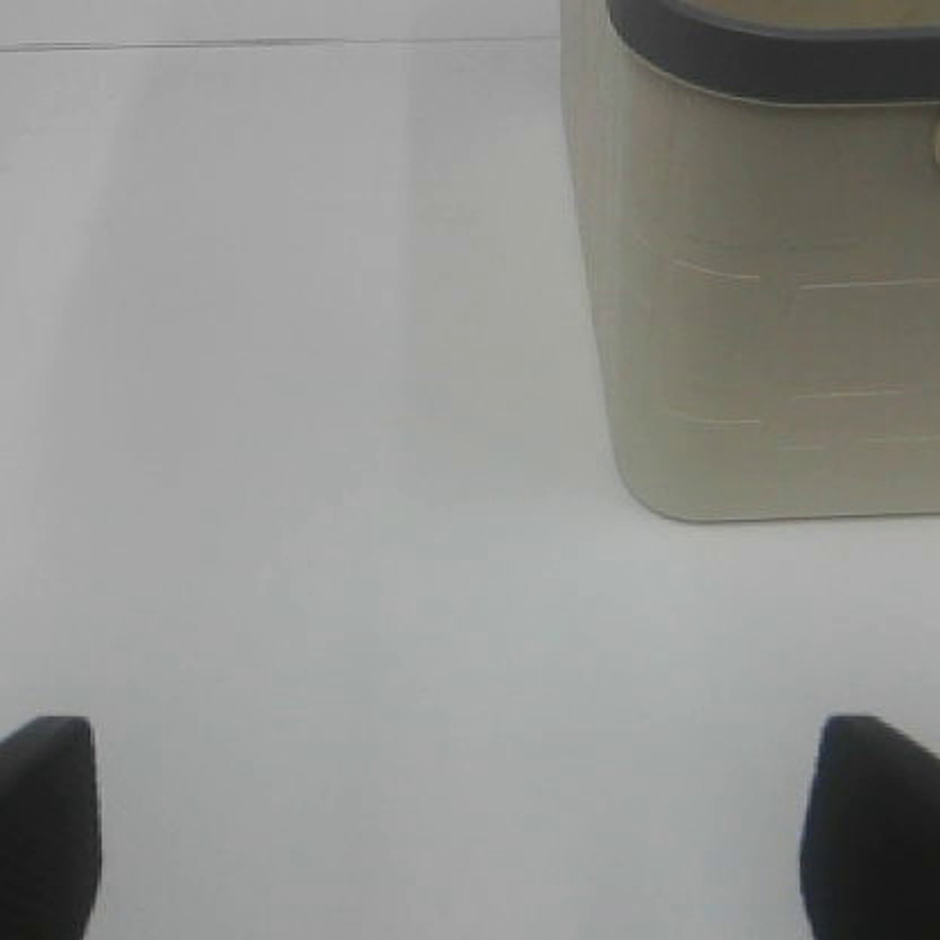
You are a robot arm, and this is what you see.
Q: Give the along-axis distance from the fingertip plane to the beige basket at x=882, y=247. (Unit: millimeters) Roughly is fine.
A: 244
Q: My hand camera: how far up or down to the beige basket from my aim? (Unit: millimeters) Roughly is fine.
A: up: 22
Q: For alignment with the beige basket, what lateral step should the arm take? (Unit: millimeters) Roughly is fine.
A: right: 135
